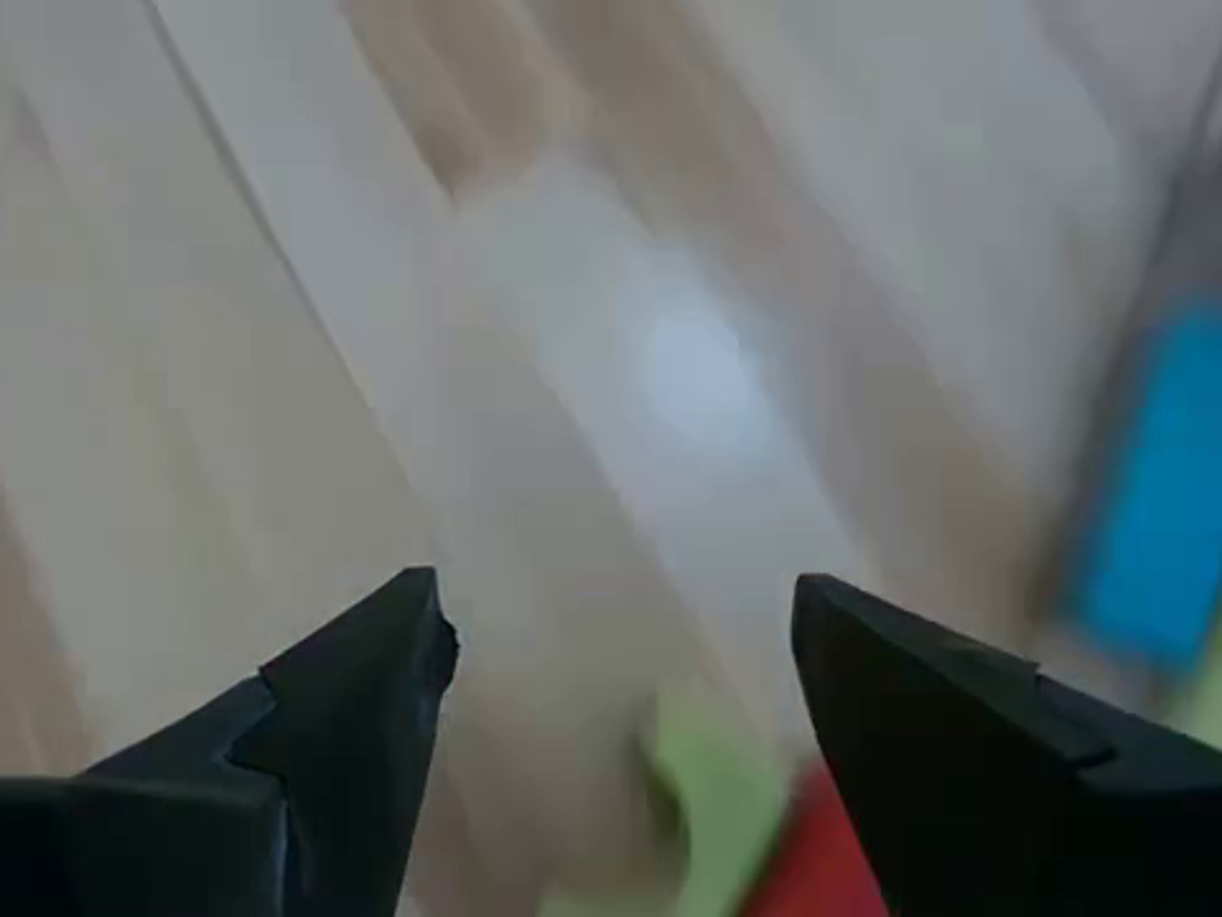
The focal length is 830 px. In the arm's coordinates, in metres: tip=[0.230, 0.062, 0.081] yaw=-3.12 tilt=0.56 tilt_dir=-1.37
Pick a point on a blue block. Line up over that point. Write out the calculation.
Blue block: pixel (1159, 543)
Where the gripper would land: (632, 616)
Gap right in the image ≈ 0.109 m
Gap up in the image ≈ 0.015 m
Image right, in the arm's axes = (cos(yaw), sin(yaw)) = (cos(-3.12), sin(-3.12)) = (-1.000, -0.022)
Image up, in the arm's axes = (-sin(yaw), cos(yaw)) = (0.022, -1.000)
Move = gap right × image right + gap up × image up = 0.109 × (-1.000, -0.022) + 0.015 × (0.022, -1.000) = (-0.109, -0.017) m
Target = tip + move = (0.230, 0.062) + (-0.109, -0.017) = (0.121, 0.045) m
Distance to move = √((-0.109)² + (-0.017)²) = 0.110 m
Lined up before moving (within 0.02 m)? 0.110 ≥ 0.02, so no
